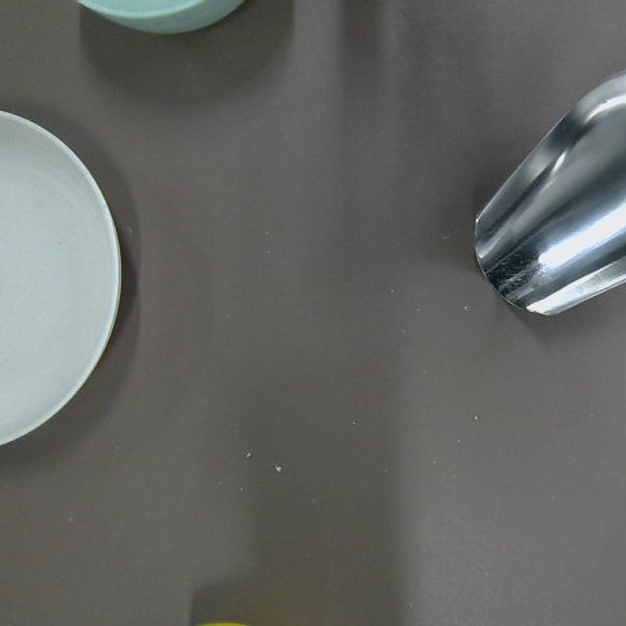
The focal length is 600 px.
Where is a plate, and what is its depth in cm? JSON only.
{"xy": [52, 254], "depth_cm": 36.4}
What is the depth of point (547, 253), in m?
0.328
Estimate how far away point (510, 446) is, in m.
0.341
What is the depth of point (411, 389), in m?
0.347
